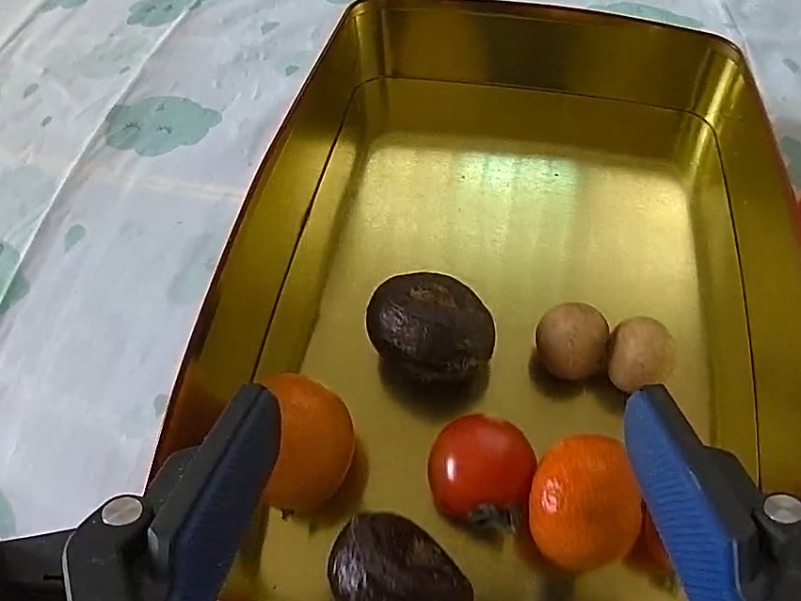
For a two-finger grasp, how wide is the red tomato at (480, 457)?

My estimate is 3 cm.

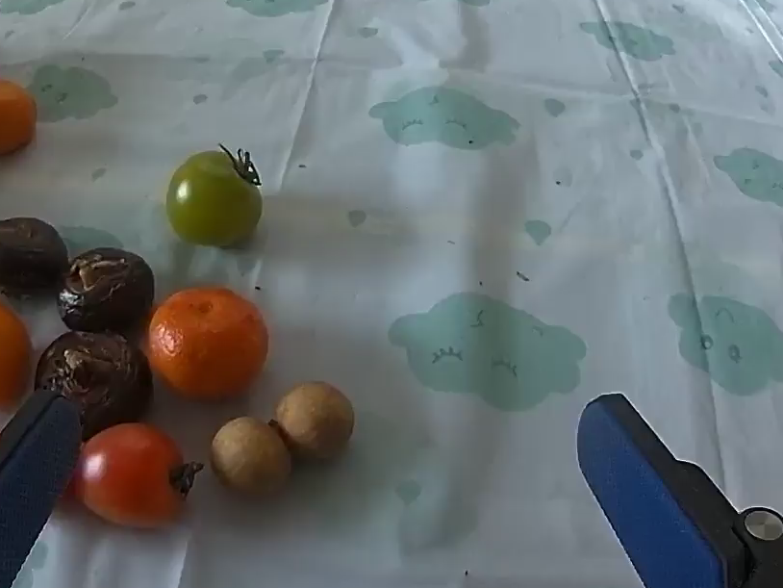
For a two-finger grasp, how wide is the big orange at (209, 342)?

My estimate is 4 cm.

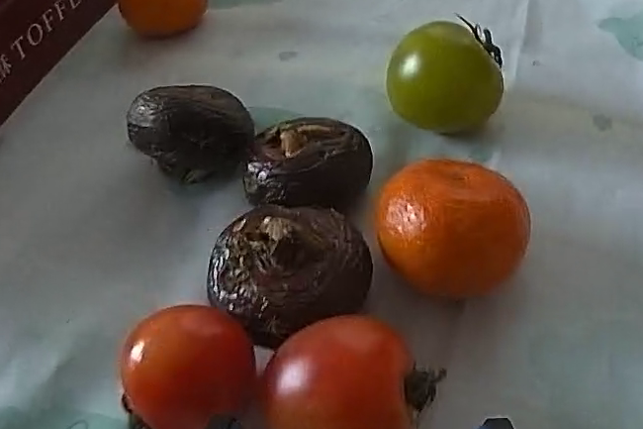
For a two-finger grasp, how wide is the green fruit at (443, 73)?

My estimate is 4 cm.

